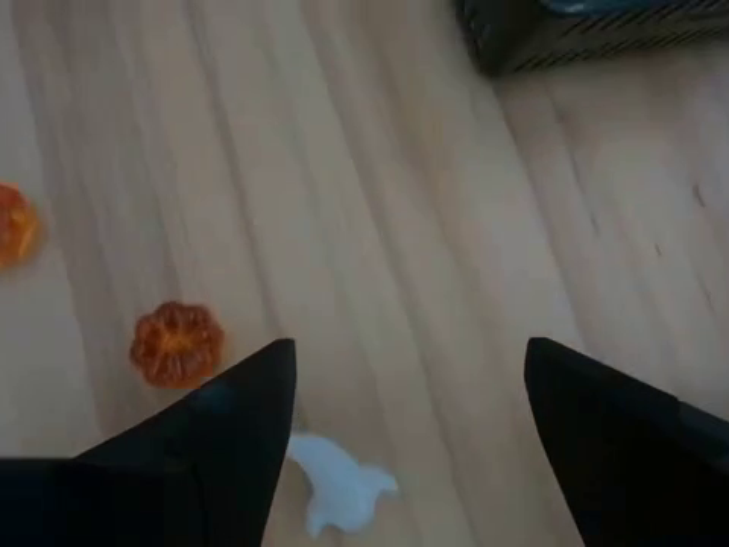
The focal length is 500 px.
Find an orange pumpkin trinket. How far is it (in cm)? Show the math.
Location: (178, 344)
Edges: (134, 339), (221, 352)
Size in pixels = √((221 - 134)² + (352 - 339)²) = 88 px
Actual size ≈ 2.3 cm
Depth = focal length · actual size / size in pixels = 500 · 2.3 / 88 = 13.1 cm
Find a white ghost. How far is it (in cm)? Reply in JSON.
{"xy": [350, 483], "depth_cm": 13.9}
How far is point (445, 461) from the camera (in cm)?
14.6
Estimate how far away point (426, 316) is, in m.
0.153
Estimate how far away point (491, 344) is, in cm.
15.6
